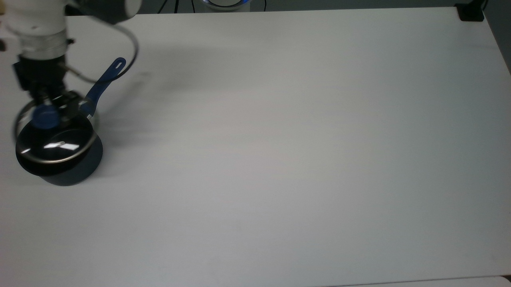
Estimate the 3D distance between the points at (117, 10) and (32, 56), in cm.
15.3
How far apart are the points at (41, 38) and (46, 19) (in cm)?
3.2
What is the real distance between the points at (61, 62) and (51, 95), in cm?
7.7
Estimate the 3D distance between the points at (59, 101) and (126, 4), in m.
0.240
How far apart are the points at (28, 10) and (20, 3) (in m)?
0.013
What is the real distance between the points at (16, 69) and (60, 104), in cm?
9.9
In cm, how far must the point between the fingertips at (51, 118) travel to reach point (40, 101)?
3.8
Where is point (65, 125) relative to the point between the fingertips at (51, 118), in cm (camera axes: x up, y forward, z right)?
-1.6, -1.9, 3.8
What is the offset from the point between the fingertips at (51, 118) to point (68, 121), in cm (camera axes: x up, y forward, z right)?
-0.8, -1.6, 4.3
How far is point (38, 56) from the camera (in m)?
0.576
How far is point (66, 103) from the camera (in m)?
0.648
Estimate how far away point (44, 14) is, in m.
0.533
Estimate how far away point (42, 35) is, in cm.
55.2
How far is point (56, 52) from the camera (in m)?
0.589
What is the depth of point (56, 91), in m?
0.644
